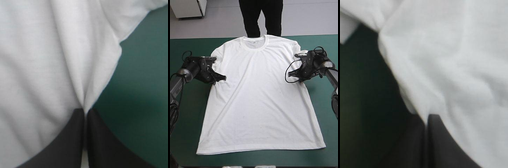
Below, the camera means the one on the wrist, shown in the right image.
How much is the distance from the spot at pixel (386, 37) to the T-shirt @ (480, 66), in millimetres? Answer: 64 millimetres
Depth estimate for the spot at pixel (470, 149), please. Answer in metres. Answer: 0.15 metres
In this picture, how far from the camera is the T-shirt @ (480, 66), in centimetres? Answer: 15 centimetres
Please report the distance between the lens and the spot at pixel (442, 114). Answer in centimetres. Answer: 15 centimetres
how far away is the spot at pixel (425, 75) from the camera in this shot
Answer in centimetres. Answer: 14 centimetres
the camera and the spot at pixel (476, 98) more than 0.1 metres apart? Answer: yes
